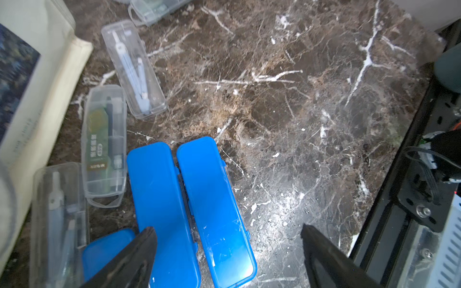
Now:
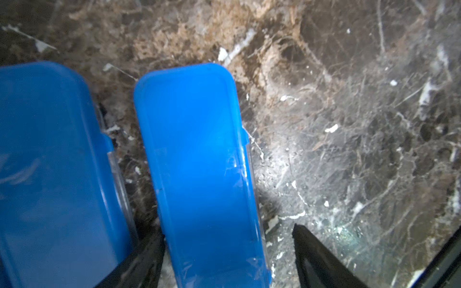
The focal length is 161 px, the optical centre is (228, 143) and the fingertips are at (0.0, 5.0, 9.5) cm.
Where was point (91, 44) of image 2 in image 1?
[166, 134]
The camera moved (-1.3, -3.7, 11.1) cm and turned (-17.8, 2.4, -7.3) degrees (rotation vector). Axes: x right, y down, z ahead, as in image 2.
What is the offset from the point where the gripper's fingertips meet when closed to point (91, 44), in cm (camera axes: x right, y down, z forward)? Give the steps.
In image 1: (166, 134)
Lens distortion: small
With the camera's turn undone = (166, 134) rotated by (17.8, -2.4, 7.3) degrees = (158, 71)
Parallax in x = 158 - 91 = 67 px
Pixels from centre = 158 - 228 = -70 px
Depth = (focal length × move right - pixels from centre × move ahead) / parallax = (161 × (-1.3) - (-70) × 11.1) / 67 = (-209.3 - (-777)) / 67 = 567.7 / 67 = 8.5 cm
Right of the camera ≈ -7.2 cm
Down from the camera ≈ -4.9 cm
Offset = (right, down, depth) - fingertips = (-7.2, -4.9, 8.5) - (0.0, 5.0, 9.5) = (-7.2, -9.9, -1.0) cm
Between the fingers? no
